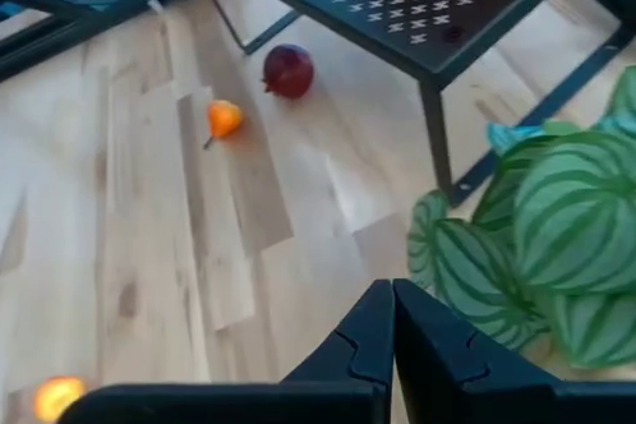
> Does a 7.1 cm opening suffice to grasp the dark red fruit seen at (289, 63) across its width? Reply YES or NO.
YES
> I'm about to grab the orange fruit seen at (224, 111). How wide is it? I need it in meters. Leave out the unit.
0.032
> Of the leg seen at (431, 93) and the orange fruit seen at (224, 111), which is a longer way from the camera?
orange fruit
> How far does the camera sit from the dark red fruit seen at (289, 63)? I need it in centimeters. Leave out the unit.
38.2
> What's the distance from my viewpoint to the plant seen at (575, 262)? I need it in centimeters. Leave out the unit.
14.9
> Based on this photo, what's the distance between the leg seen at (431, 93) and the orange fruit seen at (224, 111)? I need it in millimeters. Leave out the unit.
252
